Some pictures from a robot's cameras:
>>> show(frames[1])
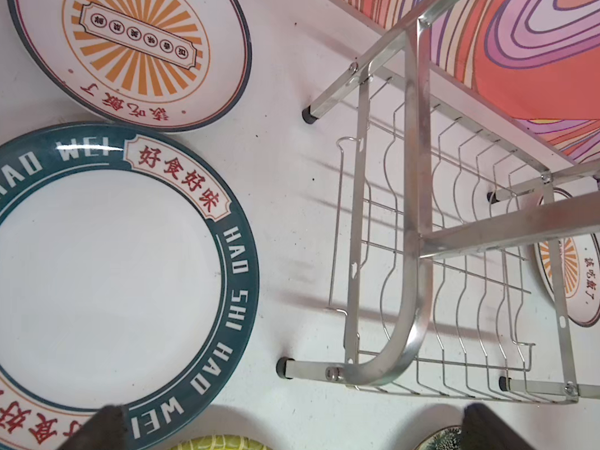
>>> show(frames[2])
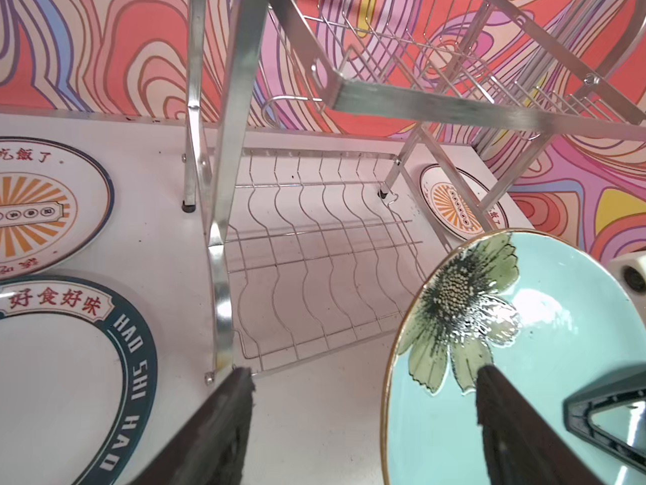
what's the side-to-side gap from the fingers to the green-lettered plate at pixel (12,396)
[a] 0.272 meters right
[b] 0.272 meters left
b
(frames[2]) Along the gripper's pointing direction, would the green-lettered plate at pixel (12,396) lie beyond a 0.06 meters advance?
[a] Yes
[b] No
a
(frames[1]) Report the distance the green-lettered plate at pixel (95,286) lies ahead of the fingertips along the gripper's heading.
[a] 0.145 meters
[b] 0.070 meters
a
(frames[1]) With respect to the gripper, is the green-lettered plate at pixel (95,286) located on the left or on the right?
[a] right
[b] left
b
